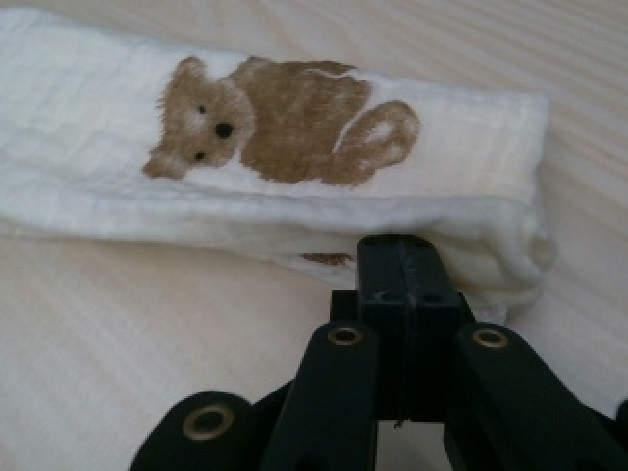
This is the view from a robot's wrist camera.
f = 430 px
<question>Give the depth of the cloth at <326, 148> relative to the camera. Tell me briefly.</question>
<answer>0.112 m, roughly.</answer>
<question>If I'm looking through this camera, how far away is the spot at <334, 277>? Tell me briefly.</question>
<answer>Estimated at 0.097 m.</answer>
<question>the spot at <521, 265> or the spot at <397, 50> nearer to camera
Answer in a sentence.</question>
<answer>The spot at <521, 265> is the nearer one.</answer>
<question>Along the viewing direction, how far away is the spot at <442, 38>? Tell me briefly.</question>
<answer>0.151 m or so.</answer>
